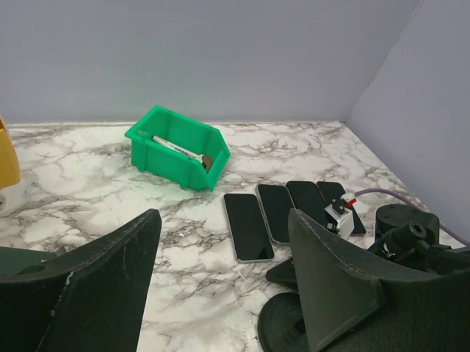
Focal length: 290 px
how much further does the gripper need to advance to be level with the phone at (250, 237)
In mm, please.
166 mm

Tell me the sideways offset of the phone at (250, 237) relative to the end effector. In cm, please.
right: 3 cm

